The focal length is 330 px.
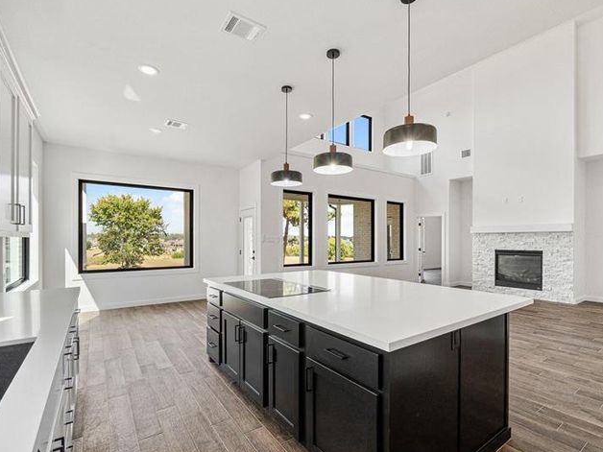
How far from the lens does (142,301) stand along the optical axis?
6.16 metres

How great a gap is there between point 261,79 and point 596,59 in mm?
6107

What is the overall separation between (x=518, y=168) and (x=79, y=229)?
8.18 metres

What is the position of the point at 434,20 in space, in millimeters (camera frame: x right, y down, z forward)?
(970, -1491, 2428)

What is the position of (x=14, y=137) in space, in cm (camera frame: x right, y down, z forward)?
(-183, -56, 213)

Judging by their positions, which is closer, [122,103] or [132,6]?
[132,6]

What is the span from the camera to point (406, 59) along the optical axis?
9.74ft

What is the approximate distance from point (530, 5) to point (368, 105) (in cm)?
184

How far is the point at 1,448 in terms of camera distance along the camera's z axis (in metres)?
0.75

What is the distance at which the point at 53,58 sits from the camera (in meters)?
2.86

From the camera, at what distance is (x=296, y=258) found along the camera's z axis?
7446 mm

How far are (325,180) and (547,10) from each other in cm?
531

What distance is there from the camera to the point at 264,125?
4616 mm

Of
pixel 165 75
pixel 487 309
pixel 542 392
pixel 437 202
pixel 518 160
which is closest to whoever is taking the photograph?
pixel 487 309

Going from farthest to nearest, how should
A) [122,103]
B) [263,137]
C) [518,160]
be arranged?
[518,160]
[263,137]
[122,103]

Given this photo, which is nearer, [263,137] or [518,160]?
[263,137]

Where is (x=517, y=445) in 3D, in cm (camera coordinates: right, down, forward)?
(134, 137, 198)

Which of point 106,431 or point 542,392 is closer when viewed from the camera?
point 106,431

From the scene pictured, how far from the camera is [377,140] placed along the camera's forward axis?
10.4 meters

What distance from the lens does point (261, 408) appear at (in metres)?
2.45

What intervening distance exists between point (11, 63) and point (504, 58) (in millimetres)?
7745

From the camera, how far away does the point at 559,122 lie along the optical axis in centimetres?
590

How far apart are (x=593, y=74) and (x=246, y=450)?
25.2 ft
